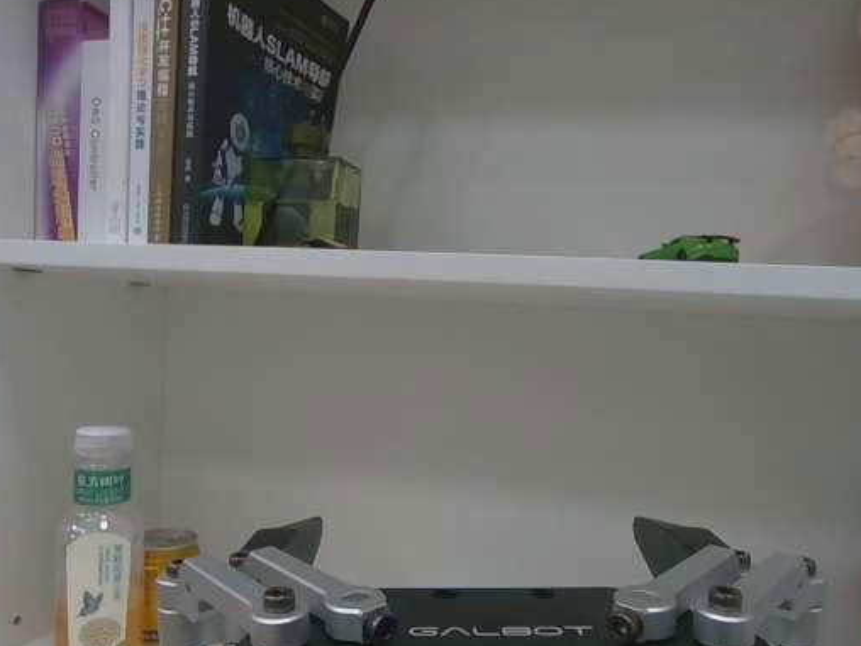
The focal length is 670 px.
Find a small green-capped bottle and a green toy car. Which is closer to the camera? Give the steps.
Small green-capped bottle: at (100, 558), depth ~ 50.0 cm
Green toy car: at (688, 250), depth ~ 42.6 cm
Comparison: 42.6 < 50.0
Closer to the camera: green toy car
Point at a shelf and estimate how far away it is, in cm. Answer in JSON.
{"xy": [460, 275], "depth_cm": 41.7}
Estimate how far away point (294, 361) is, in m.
0.701
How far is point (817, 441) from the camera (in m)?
0.592
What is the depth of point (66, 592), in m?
0.498
